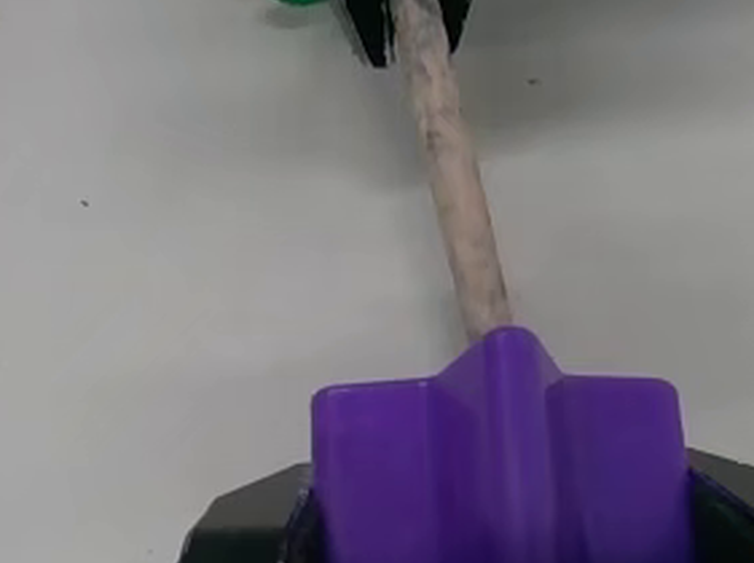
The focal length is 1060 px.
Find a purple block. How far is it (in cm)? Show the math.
Location: (497, 494)
Opposite edges: (324, 545), (688, 517)
Size in pixels = √((688 − 324)² + (545 − 517)²) = 365 px
Physical size ≈ 2.9 cm
Depth = focal length × physical size ÷ size in pixels = 1060 × 2.9 ÷ 365 = 8.4 cm
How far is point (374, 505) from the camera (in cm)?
8.5
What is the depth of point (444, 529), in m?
0.083
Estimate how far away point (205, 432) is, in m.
0.111
